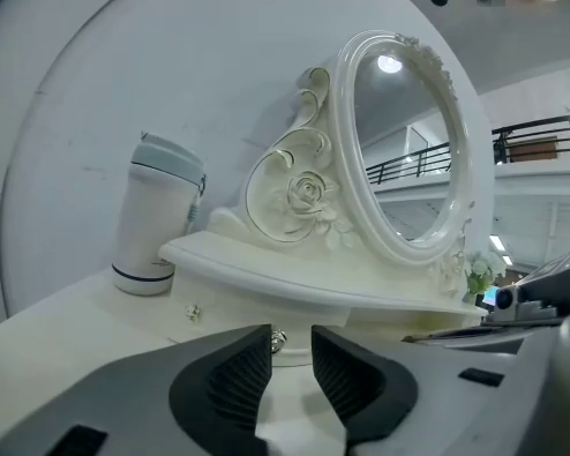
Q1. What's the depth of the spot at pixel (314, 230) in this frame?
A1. 27.2 cm.

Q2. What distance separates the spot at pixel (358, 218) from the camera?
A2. 28.4 cm.

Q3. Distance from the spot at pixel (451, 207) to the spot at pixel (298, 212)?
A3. 51.9 cm.

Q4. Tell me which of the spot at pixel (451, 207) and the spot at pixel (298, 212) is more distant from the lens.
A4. The spot at pixel (451, 207).

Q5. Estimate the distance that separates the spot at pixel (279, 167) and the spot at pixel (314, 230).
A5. 10.9 cm.

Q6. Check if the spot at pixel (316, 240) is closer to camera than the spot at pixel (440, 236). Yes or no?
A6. Yes.

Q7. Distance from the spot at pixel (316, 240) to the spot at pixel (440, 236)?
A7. 37.5 cm.

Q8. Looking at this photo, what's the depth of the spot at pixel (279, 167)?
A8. 25.0 cm.

